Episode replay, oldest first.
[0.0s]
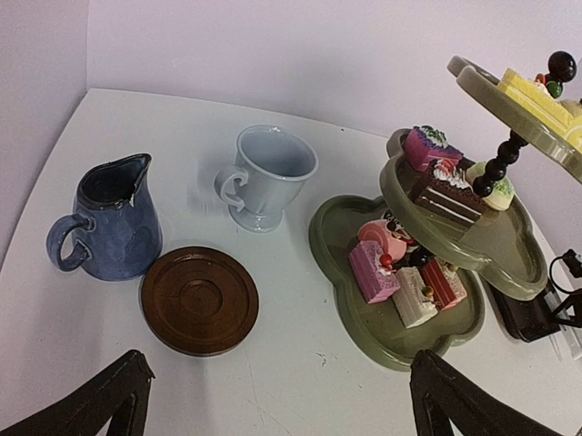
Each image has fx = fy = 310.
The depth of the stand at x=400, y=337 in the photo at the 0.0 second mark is 31.2 centimetres.
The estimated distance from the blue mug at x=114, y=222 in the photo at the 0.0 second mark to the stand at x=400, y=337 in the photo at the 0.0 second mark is 31.1 centimetres.
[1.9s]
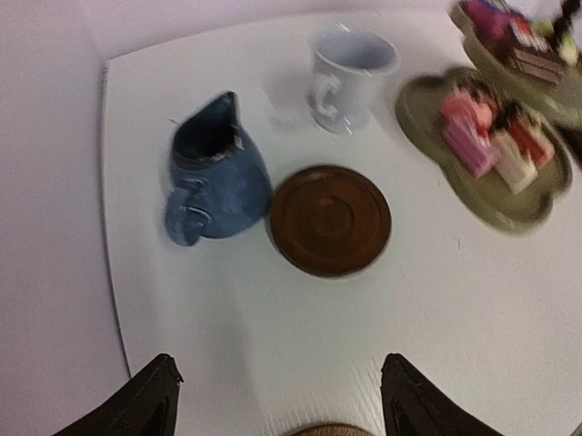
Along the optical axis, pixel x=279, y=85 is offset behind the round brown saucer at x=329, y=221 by 9.1 centimetres.
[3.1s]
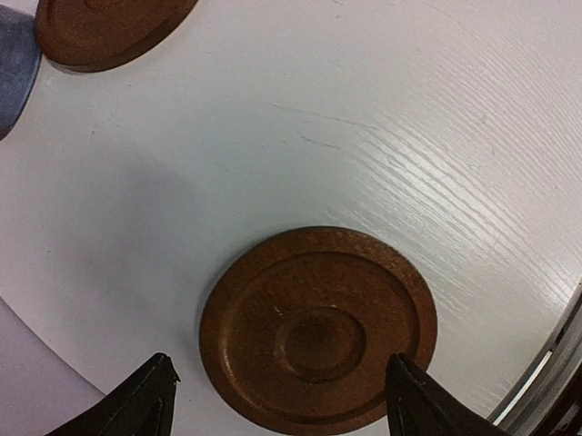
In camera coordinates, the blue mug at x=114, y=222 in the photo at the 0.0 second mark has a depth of 22.2 centimetres.
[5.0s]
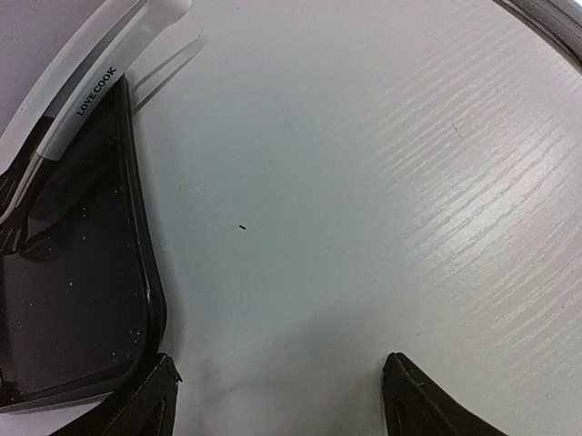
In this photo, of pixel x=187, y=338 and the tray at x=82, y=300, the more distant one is the tray at x=82, y=300.
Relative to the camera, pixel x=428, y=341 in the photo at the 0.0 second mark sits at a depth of 31.8 centimetres.
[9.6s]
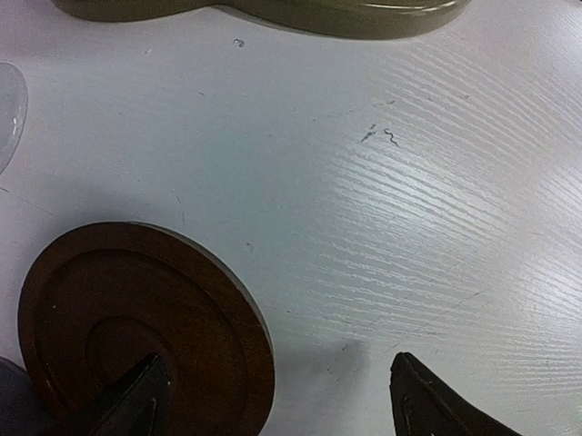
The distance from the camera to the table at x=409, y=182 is 11.2 centimetres.
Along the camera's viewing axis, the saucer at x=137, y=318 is 9.9 centimetres out.
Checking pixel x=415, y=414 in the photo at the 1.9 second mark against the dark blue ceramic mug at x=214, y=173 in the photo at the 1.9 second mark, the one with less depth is pixel x=415, y=414 in the photo at the 1.9 second mark.
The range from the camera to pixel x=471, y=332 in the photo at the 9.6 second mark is 11.3 centimetres.
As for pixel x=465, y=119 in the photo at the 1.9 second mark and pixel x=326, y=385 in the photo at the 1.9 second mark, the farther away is pixel x=465, y=119 in the photo at the 1.9 second mark.
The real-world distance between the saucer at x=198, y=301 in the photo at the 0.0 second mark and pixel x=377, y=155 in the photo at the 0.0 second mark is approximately 44.5 centimetres.
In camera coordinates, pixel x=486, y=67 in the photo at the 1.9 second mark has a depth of 19.6 centimetres.
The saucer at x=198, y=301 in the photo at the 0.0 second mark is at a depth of 27.0 centimetres.
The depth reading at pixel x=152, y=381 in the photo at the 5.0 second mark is 7.5 centimetres.
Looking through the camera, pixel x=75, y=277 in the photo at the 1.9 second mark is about 20.1 centimetres away.
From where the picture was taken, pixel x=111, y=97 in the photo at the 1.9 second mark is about 35.9 centimetres away.
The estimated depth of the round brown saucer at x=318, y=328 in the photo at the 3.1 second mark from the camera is 13.2 centimetres.
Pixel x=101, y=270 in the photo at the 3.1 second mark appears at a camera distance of 14.0 centimetres.
